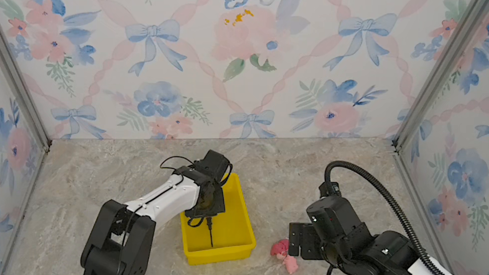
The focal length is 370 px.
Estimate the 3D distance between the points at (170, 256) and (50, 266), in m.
0.309
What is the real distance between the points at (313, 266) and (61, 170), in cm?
78.9
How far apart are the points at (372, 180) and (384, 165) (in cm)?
71.5
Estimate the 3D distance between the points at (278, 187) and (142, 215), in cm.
61.8
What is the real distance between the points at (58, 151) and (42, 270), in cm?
42.1
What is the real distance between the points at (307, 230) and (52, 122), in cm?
89.0
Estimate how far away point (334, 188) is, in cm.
67.5
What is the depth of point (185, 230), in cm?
93.3
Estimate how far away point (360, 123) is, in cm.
121.1
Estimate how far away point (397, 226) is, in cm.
102.7
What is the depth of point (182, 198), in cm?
69.1
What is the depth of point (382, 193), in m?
0.523
